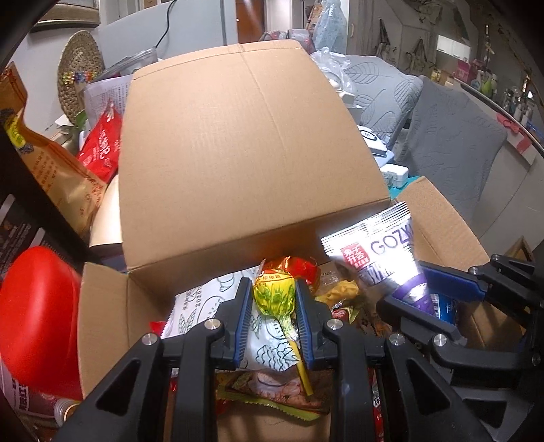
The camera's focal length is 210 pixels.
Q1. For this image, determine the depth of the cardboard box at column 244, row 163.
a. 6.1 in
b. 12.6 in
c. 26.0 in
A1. a

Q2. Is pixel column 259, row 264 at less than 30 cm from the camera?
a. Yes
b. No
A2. a

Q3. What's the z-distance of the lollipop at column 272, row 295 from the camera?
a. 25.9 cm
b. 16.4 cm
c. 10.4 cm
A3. c

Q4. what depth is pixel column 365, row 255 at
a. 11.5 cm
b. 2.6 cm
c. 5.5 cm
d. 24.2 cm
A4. a

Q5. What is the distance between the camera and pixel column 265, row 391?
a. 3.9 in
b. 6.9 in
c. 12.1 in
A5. a

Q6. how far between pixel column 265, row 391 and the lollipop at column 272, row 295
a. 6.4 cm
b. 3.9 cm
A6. a

